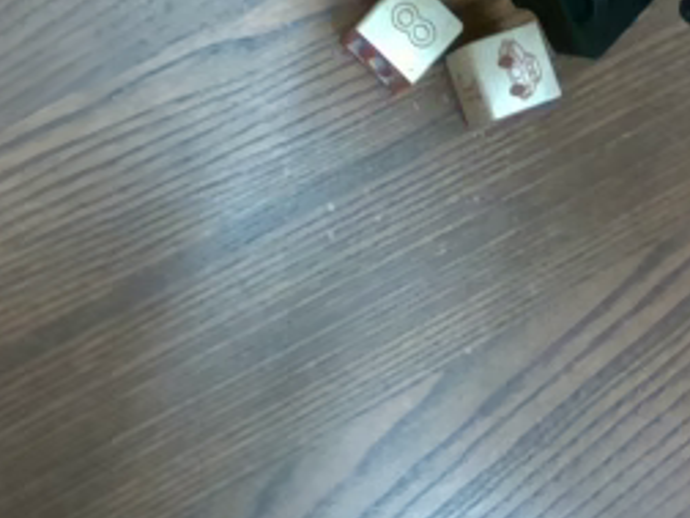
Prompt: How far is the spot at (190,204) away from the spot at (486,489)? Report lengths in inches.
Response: 6.5

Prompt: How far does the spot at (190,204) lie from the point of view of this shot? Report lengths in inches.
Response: 13.5

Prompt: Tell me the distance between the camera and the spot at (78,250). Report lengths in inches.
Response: 13.2

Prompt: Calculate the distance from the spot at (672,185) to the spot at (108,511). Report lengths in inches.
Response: 10.4

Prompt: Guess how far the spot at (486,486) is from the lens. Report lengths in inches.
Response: 14.7

